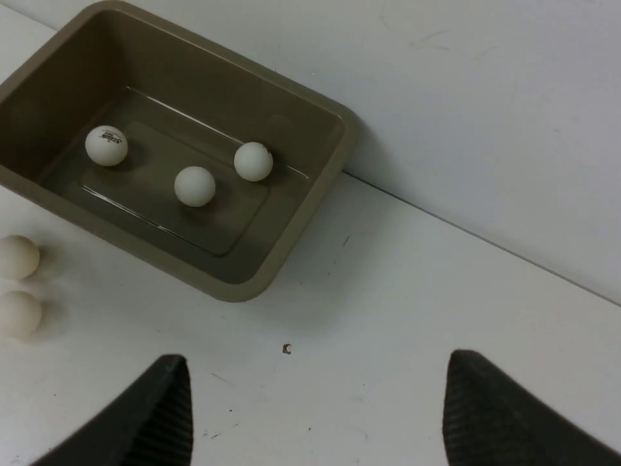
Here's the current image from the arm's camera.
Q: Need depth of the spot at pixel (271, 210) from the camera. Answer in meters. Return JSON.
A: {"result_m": 0.610}
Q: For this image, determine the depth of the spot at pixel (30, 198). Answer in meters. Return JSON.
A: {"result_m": 0.484}
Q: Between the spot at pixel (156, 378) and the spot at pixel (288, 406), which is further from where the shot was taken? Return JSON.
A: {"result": "spot at pixel (288, 406)"}
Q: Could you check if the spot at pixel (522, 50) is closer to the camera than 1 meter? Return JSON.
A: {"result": true}
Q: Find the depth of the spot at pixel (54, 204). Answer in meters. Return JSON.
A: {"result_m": 0.482}
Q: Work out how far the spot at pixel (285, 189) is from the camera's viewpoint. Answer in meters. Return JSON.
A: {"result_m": 0.625}
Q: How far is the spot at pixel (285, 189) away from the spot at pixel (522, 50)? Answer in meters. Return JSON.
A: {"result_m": 0.275}
